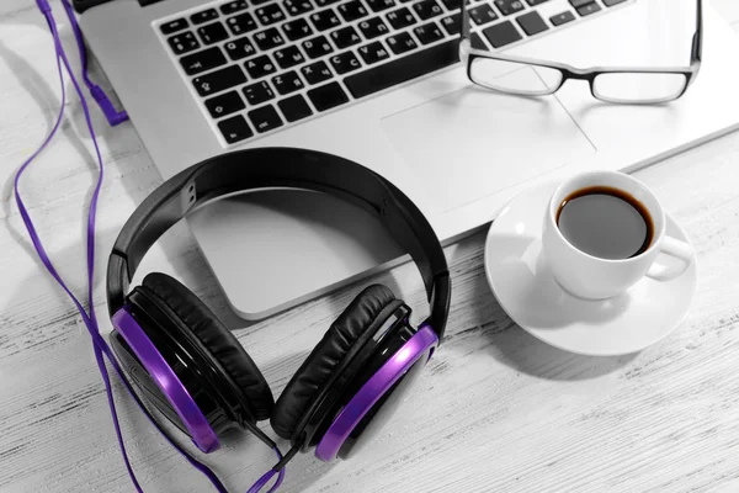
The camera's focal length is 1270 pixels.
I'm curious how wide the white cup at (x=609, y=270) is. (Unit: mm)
65 millimeters
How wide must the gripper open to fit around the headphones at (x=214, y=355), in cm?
16.1 centimeters
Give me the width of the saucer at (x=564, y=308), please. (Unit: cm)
10.8 centimeters
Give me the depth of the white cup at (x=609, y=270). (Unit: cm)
63.3 centimeters
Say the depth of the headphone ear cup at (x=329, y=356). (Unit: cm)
60.3 centimeters
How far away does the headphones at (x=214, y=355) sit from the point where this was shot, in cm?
60.5 centimeters
